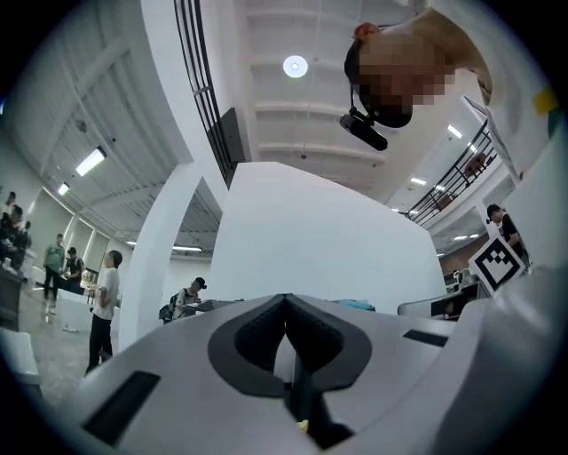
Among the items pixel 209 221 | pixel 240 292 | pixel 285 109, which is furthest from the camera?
pixel 285 109

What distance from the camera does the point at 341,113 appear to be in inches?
146.10

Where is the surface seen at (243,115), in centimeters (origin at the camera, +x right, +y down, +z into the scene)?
(-100.7, -291.4, 277.4)

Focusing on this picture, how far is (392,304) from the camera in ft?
4.677

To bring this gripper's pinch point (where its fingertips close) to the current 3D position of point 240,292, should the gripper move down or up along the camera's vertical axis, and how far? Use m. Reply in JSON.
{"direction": "down", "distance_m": 0.720}

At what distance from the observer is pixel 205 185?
152.7 cm

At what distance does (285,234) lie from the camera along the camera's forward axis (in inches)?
75.14

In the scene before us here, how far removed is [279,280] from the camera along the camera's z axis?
5.265ft

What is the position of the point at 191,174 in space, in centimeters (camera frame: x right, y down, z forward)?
(-95.9, -57.4, 119.2)

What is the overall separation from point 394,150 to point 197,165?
7086 mm

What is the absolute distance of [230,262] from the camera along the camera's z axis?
1.681 metres

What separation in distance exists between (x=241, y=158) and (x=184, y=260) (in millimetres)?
4521

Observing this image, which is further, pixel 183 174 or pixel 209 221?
pixel 209 221

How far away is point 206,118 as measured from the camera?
59.33 inches

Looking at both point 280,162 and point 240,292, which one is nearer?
point 240,292

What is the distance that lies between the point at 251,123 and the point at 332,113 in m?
2.872

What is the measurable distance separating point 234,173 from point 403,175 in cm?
622.3

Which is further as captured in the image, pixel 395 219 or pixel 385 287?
pixel 395 219

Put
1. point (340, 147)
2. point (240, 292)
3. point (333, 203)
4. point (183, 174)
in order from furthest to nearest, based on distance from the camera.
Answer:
point (340, 147) → point (333, 203) → point (240, 292) → point (183, 174)

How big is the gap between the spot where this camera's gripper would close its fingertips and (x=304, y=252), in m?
1.721

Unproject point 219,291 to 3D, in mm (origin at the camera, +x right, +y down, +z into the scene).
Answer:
(-784, 767, 1495)

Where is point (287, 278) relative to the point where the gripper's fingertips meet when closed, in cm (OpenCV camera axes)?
(5.6, 56.2, 150.7)

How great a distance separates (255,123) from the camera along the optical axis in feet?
13.281

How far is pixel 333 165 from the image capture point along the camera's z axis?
559.4cm

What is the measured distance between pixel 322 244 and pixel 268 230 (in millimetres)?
799

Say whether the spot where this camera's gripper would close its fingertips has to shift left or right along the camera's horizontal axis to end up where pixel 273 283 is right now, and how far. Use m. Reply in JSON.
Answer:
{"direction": "left", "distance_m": 0.120}

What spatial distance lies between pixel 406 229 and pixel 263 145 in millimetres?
5446
